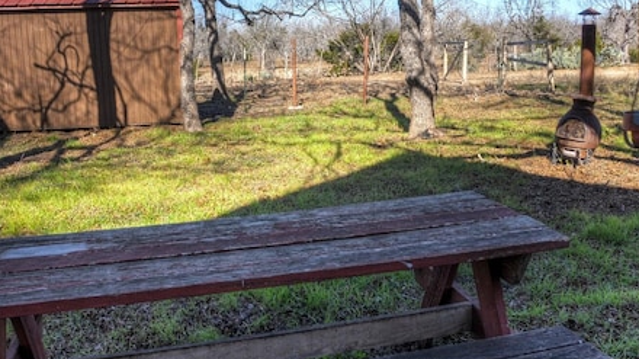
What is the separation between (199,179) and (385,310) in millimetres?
4108

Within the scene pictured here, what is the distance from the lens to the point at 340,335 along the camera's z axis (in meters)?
2.50

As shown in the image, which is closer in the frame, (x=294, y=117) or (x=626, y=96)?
(x=294, y=117)

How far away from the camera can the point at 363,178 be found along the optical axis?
6921mm

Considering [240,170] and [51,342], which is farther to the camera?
[240,170]

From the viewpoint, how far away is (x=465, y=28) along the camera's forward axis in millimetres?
28707

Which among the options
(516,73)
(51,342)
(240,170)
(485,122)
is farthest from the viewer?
(516,73)

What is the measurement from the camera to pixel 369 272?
205cm

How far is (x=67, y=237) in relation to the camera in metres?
2.51

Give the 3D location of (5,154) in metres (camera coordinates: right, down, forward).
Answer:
(-5.10, -0.40, 9.49)

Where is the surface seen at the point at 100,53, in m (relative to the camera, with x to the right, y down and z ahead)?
(-4.37, -2.53, 11.64)

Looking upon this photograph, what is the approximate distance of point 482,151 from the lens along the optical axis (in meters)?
8.12

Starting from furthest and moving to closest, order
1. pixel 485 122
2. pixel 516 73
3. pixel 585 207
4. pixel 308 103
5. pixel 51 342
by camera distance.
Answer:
1. pixel 516 73
2. pixel 308 103
3. pixel 485 122
4. pixel 585 207
5. pixel 51 342

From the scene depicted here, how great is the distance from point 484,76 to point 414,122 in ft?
50.4

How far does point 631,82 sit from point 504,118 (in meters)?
9.70

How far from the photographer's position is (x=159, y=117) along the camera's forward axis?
12.0 m

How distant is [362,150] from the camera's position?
8528 mm

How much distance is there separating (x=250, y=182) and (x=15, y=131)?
7.24 metres

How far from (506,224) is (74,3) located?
1102cm

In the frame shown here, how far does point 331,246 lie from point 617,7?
2854 centimetres

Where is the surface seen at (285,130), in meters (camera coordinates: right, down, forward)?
(-0.63, -0.92, 10.80)

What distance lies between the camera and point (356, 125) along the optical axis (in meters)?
11.1

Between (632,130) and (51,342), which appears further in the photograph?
(632,130)
